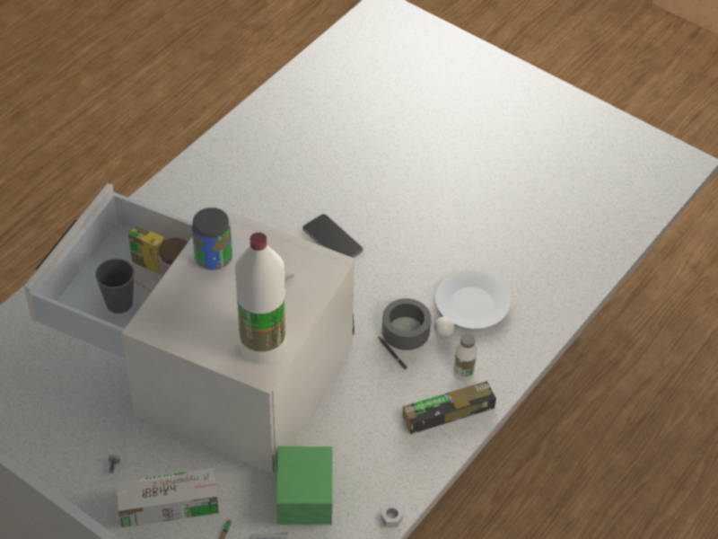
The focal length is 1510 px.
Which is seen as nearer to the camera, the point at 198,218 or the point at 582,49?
the point at 198,218

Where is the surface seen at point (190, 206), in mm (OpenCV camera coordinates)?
(-388, -146, 3472)

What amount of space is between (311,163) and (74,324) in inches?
31.92

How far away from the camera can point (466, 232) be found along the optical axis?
3439mm

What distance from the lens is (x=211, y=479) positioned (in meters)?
2.927

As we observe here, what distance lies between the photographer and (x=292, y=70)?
12.380ft

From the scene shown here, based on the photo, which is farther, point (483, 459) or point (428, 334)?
point (483, 459)

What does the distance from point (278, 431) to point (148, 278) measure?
0.458m

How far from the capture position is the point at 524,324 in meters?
3.270

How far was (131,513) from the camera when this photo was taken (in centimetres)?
289.3

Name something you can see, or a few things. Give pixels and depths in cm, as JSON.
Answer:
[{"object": "bottle", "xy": [465, 357], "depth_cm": 310.7}]

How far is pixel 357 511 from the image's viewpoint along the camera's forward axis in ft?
9.716

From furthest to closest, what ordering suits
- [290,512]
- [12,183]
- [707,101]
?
1. [707,101]
2. [12,183]
3. [290,512]

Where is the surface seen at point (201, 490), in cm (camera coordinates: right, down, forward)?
(-30.5, 42.6, 291.0)

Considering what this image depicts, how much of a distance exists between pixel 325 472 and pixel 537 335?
0.611 m

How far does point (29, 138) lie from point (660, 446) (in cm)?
204.5

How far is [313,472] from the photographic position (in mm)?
2922

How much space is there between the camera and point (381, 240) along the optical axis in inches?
134.55
